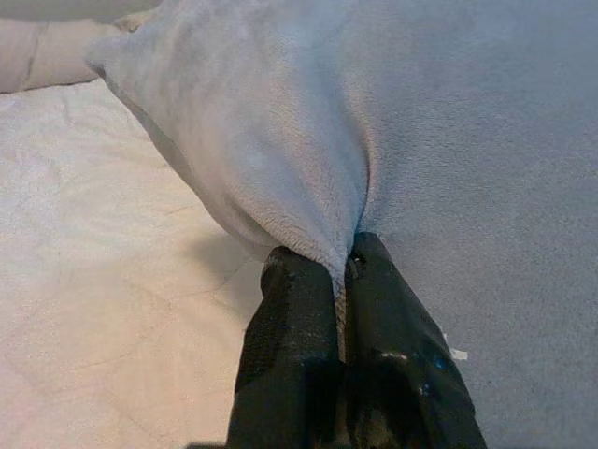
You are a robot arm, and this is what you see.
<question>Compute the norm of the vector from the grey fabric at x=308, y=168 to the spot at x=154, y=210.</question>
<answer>401 mm.</answer>
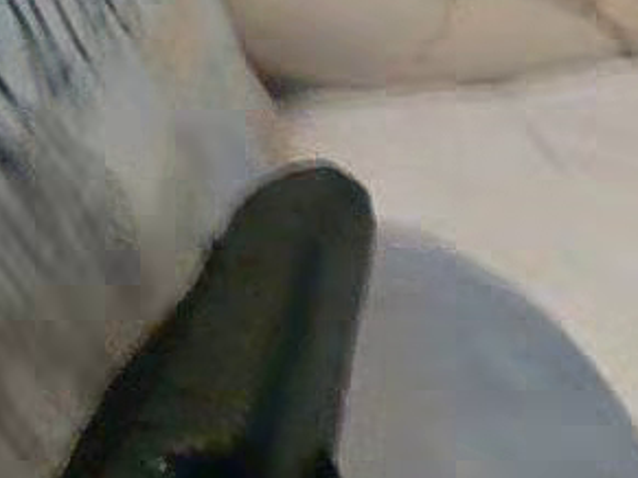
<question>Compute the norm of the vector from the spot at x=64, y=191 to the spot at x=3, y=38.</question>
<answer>45 mm.</answer>
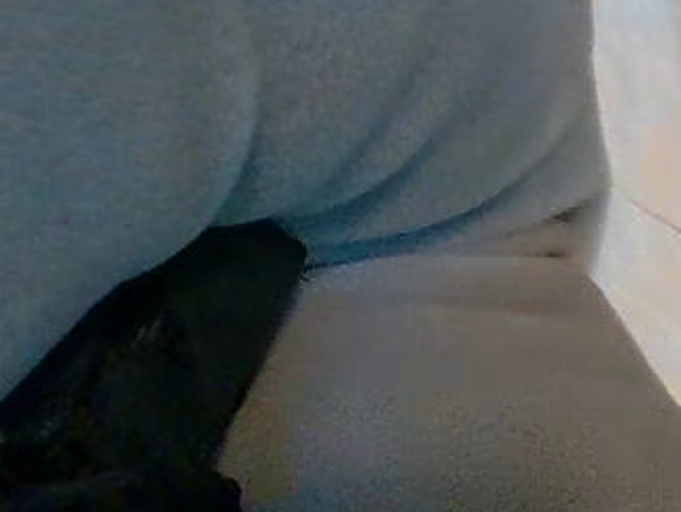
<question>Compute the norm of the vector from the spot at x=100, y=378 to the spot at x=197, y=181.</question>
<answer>19 mm.</answer>
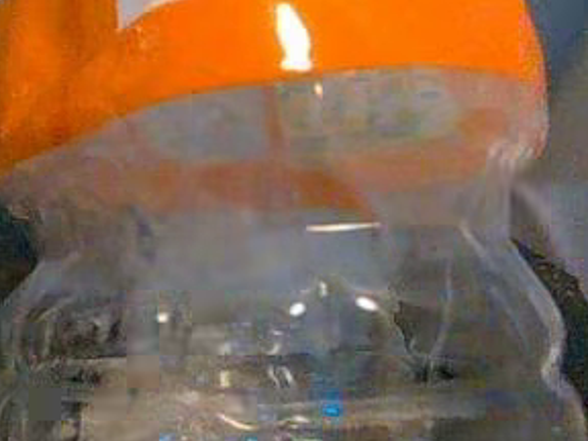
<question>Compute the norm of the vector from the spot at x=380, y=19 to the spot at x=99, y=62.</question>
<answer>22 mm.</answer>
